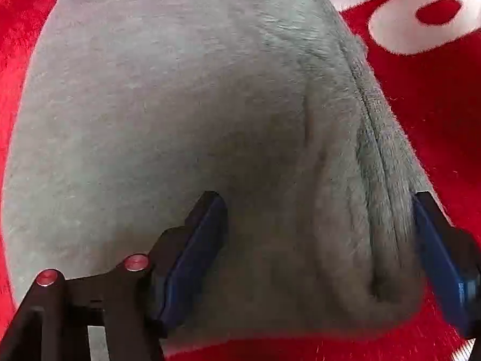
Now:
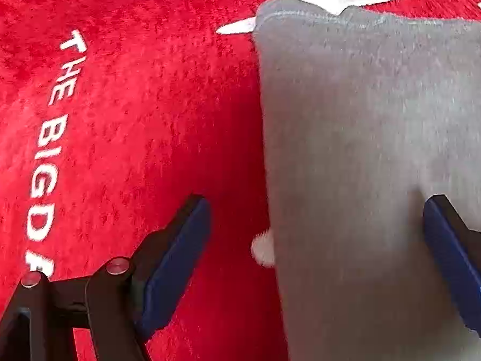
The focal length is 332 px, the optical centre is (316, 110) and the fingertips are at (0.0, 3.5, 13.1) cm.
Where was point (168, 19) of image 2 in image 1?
[31, 32]
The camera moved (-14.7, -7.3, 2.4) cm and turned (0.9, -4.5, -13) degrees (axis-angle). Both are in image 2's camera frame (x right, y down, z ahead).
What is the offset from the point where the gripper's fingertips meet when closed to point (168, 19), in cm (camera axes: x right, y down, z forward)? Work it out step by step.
Match in image 1: (31, 32)
Lens distortion: too large to triangulate
Depth by eye ≈ 27.3 cm
Right of the camera ≈ -13.5 cm
Down from the camera ≈ -8.3 cm
Offset = (right, down, depth) − fingertips = (-13.5, -8.3, 27.3) − (0.0, 3.5, 13.1) = (-13.5, -11.8, 14.2) cm
Between the fingers? no
